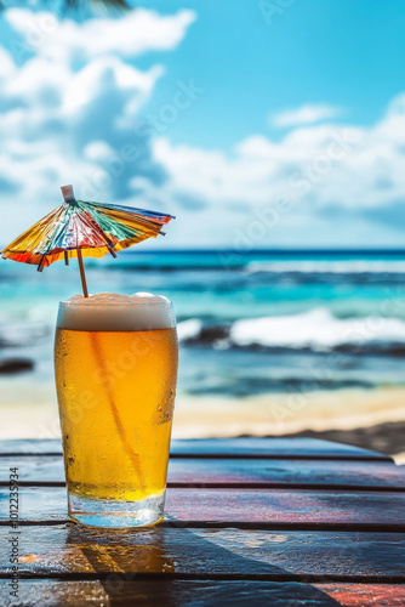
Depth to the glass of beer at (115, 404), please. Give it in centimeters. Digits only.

65.3

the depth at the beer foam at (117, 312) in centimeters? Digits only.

66.7

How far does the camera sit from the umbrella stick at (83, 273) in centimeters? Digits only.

67.7

